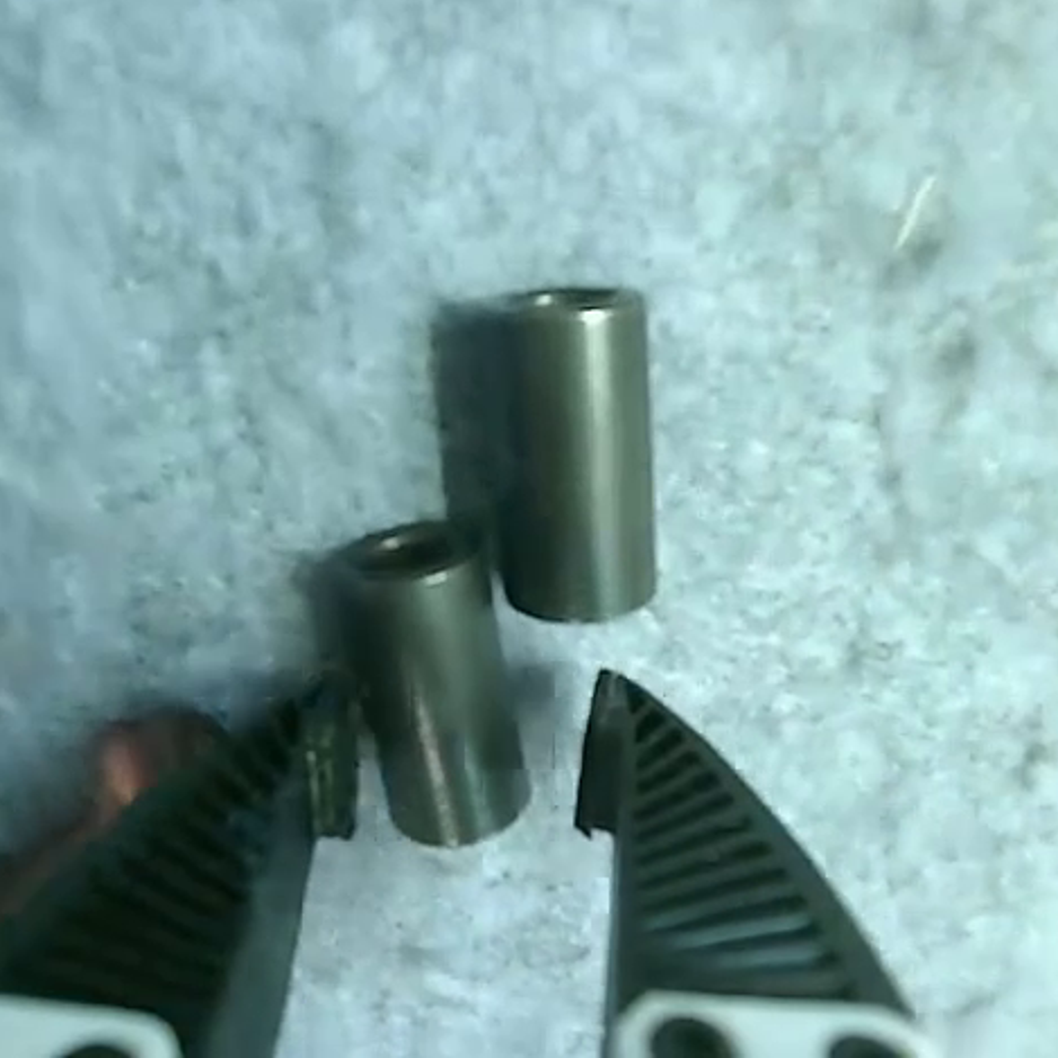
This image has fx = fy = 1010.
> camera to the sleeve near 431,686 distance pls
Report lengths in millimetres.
~112 mm
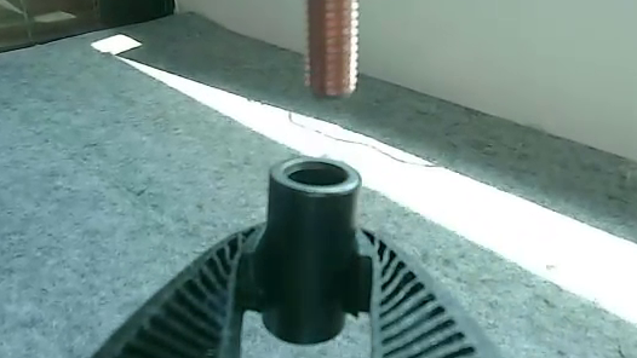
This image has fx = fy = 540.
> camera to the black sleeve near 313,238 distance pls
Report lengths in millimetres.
~108 mm
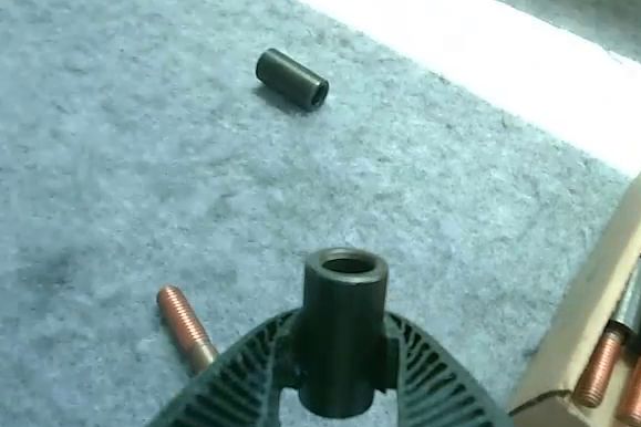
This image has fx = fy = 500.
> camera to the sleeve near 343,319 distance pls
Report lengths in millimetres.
~107 mm
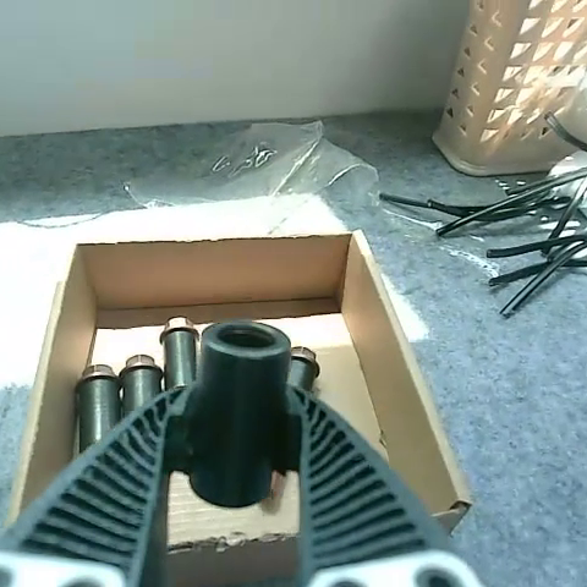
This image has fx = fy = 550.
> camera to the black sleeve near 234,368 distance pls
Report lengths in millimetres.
~106 mm
